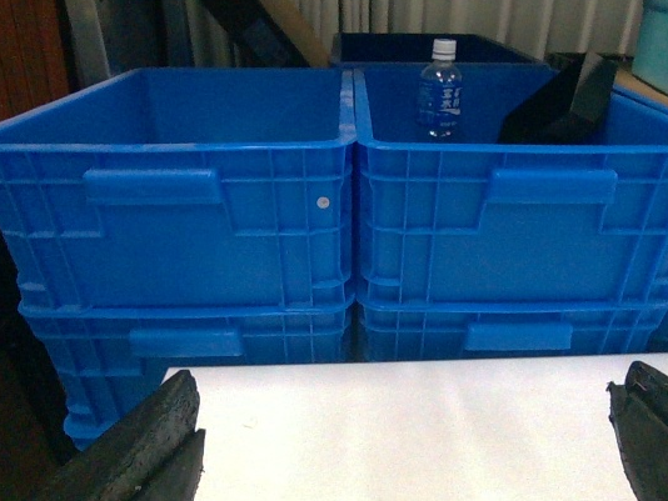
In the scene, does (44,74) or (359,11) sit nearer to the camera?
(44,74)

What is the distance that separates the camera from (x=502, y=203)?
1.373 feet

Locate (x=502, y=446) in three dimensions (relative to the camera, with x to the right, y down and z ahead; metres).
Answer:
(0.134, 0.157, 0.388)

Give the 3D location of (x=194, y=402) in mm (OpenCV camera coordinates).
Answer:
(-28, 31, 101)

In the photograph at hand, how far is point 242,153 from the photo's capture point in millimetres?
395

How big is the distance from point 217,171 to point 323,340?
0.624ft

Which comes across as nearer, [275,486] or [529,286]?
[275,486]

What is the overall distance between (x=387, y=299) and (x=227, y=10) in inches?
36.00

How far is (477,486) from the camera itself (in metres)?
0.357

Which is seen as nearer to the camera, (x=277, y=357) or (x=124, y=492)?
(x=124, y=492)

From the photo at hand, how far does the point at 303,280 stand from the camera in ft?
1.499

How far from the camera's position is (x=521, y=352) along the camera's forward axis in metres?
0.494

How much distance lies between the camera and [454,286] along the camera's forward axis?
464mm

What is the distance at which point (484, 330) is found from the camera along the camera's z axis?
0.470 metres

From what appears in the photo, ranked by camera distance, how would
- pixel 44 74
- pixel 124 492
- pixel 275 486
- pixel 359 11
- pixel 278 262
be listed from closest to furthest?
pixel 124 492 → pixel 275 486 → pixel 278 262 → pixel 44 74 → pixel 359 11

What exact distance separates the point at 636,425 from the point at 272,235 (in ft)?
1.183

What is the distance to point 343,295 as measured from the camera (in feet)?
1.525

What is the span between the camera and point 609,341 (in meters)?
0.490

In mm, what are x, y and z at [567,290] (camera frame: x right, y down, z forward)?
(220, 38, 463)

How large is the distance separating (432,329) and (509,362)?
3.22 inches

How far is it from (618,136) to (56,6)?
2.428ft

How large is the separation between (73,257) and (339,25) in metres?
1.513

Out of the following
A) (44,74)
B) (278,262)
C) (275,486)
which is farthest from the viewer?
(44,74)
